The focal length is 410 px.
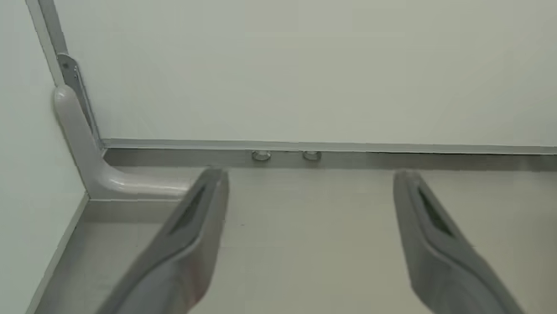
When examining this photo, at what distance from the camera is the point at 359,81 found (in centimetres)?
67.1

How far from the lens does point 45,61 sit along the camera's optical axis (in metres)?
0.506

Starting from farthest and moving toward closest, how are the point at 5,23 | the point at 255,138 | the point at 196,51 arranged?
the point at 255,138
the point at 196,51
the point at 5,23

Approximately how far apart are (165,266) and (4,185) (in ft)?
1.462

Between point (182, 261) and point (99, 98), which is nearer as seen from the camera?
point (182, 261)

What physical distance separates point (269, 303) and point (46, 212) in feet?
1.041

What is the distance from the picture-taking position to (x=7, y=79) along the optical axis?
0.434 m

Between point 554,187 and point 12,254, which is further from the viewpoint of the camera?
point 554,187

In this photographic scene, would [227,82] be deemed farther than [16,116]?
Yes

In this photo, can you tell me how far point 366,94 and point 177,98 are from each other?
31.7 cm

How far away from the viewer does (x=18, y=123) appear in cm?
45.4

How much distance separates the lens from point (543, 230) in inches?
27.53

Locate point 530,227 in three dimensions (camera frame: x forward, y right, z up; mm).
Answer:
(705, 456, -125)

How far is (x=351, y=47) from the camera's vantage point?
633 mm

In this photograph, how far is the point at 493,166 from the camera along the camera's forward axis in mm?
838

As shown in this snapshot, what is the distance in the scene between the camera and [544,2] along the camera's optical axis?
589 millimetres

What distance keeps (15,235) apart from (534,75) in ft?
2.589

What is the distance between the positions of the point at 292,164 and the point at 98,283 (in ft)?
1.326

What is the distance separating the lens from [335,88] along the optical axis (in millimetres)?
679

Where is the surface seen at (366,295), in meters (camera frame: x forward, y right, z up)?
(0.597, 0.132, -0.203)

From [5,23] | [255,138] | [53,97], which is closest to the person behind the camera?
[5,23]

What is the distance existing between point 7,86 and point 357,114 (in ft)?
1.664

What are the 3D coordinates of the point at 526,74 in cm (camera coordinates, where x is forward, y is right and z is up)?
(66.6, 42.3, 14.2)
